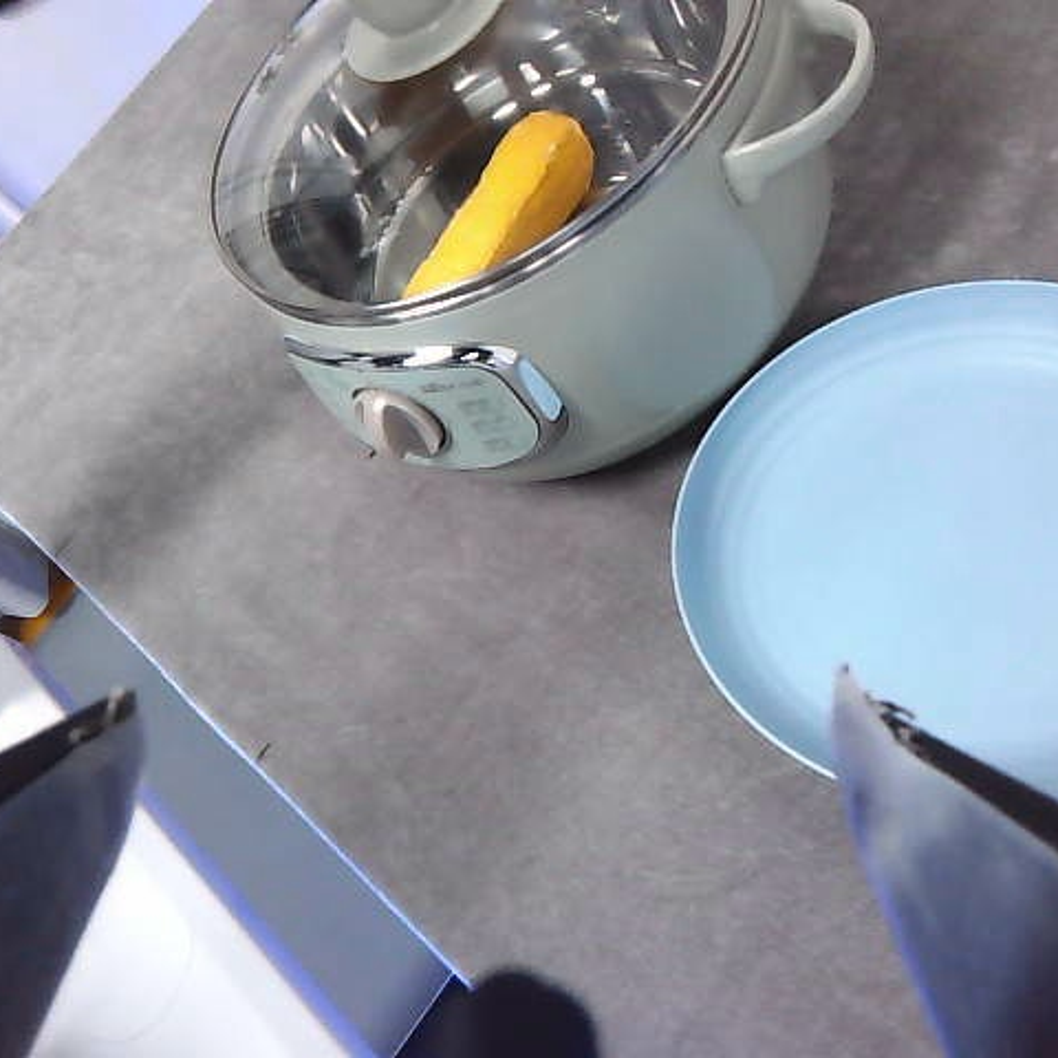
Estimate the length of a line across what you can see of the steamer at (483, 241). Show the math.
Real span ≈ 24.7 cm
Edges: (217, 241), (823, 241)
Apparent span = 823 − 217 = 606 px
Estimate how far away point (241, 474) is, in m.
0.550
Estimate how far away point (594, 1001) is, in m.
0.344
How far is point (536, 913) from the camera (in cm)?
36.7
